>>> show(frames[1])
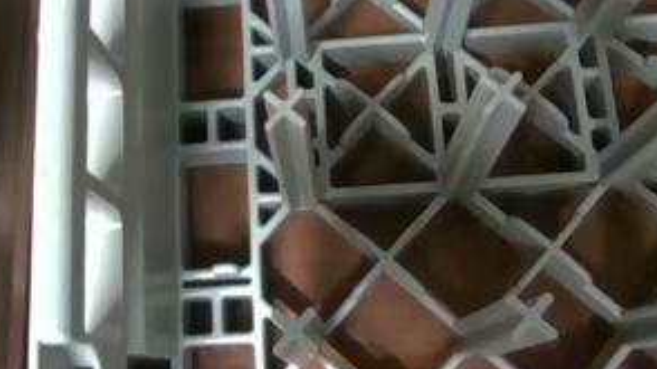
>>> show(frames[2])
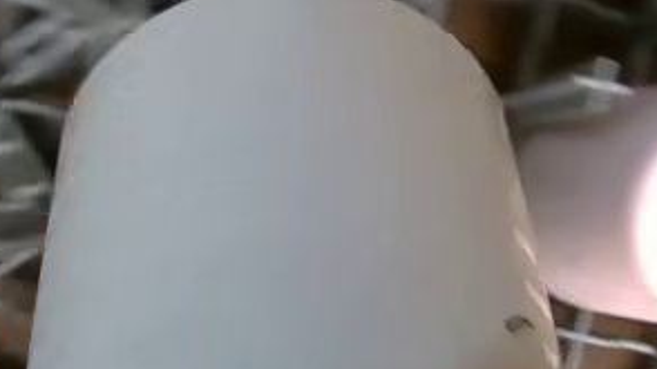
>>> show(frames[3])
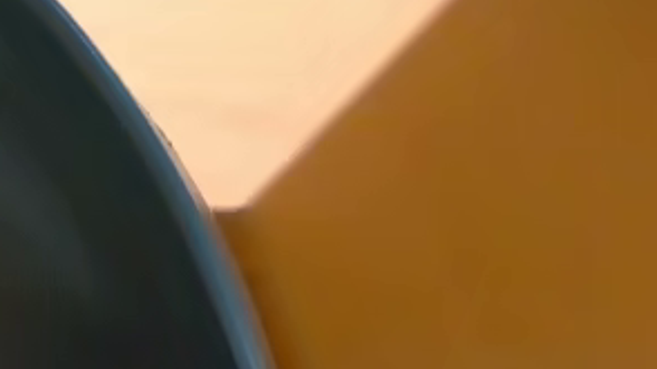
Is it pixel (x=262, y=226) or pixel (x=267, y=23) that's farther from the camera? pixel (x=262, y=226)
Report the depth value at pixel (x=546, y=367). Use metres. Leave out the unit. 0.465
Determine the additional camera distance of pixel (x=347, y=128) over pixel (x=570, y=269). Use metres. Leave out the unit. 0.132
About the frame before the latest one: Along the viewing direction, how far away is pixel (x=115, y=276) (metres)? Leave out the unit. 0.076
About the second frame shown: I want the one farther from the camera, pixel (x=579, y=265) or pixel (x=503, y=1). pixel (x=503, y=1)
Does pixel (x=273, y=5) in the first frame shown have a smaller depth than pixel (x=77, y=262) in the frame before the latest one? No
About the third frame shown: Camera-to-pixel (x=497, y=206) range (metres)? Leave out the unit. 0.498
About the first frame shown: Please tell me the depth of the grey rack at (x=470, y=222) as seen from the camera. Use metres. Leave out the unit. 0.259
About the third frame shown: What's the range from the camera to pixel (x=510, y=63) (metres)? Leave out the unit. 0.500
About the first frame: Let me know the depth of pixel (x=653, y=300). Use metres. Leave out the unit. 0.247
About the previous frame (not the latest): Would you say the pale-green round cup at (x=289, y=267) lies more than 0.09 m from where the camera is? No
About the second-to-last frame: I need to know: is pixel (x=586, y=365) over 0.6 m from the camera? No
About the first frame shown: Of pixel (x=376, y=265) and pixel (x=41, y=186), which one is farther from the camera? pixel (x=376, y=265)
